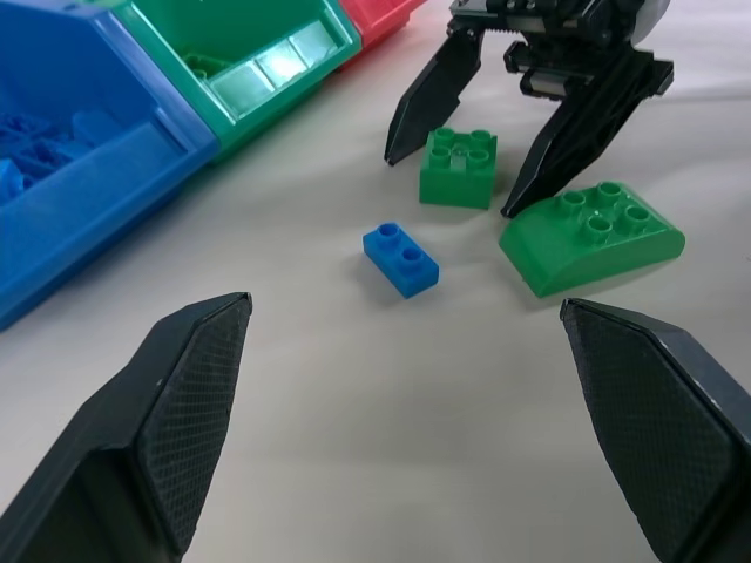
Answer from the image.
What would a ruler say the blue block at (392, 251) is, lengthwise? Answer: ~3.1 cm
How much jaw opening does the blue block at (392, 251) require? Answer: ~1.6 cm
